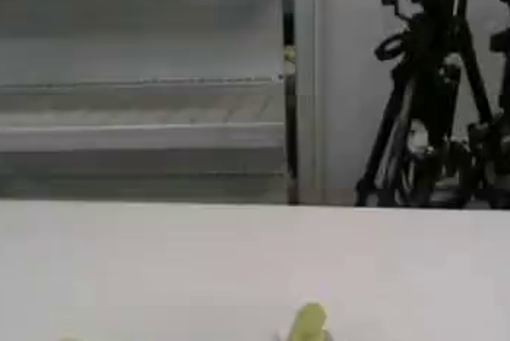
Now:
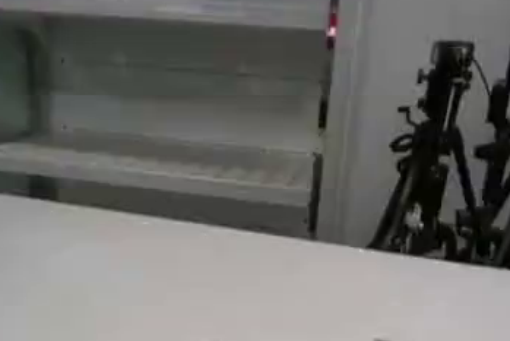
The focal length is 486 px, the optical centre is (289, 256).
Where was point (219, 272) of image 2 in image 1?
[156, 296]
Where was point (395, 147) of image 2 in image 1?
[381, 53]
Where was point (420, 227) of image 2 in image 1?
[428, 152]
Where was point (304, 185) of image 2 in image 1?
[276, 118]
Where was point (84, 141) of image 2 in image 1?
out of view
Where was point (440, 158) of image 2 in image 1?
[448, 58]
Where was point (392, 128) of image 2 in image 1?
[372, 31]
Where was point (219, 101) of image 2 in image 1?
[156, 25]
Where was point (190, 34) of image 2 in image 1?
out of view
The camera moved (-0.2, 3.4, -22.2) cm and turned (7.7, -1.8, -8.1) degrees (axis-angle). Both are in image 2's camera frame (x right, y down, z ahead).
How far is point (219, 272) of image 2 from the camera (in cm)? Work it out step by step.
In image 1: (156, 296)
Lens distortion: small
Corrected for the turn = (156, 296) rotated by (-7.7, 1.8, 8.1) degrees = (161, 344)
Disparity in y = 344 − 272 = 72 px
Pixels from centre = 344 − 256 = 88 px
Depth = (focal length × move down − pixels from centre × move ahead) / disparity = (486 × 3.4 − 88 × (-22.2)) / 72 = (1652.4 − (-1953.6)) / 72 = 3606 / 72 = 50.1 cm
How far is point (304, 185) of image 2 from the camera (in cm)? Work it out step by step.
In image 1: (276, 118)
Lens distortion: small
Corrected for the turn = (276, 118) rotated by (-7.7, 1.8, 8.1) degrees = (306, 187)
Disparity in x = 306 − 304 = 2 px, too small to triangulate
Depth by eye ≈ 113.4 cm
